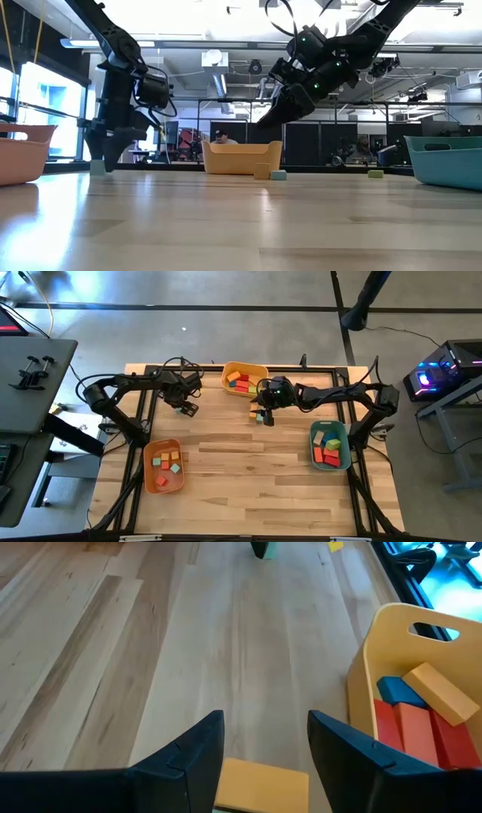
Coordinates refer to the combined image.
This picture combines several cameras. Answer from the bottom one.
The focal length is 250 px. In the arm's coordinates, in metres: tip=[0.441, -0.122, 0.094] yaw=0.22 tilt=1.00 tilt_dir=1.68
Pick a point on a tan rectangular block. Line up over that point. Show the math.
Tan rectangular block: at (261, 784)
Where the gripper would land: (244, 766)
Gap right in the image ≈ 0.012 m
Gap up in the image ≈ -0.011 m
Image right, in the arm's axes = (cos(yaw), sin(yaw)) = (cos(0.22), sin(0.22)) = (0.976, 0.218)
Image up, in the arm's axes = (-sin(yaw), cos(yaw)) = (-0.218, 0.976)
Move = gap right * image right + gap up * image up = 0.012 * (0.976, 0.218) + (-0.011) * (-0.218, 0.976) = (0.014, -0.008) m
New position = tip + move = (0.441, -0.122) + (0.014, -0.008) = (0.455, -0.130) m
Length of the move = sqrt(0.014^2 + (-0.008)^2) = 0.016 m
Lined up before the move (within 0.02 m)? 0.016 < 0.02, so yes
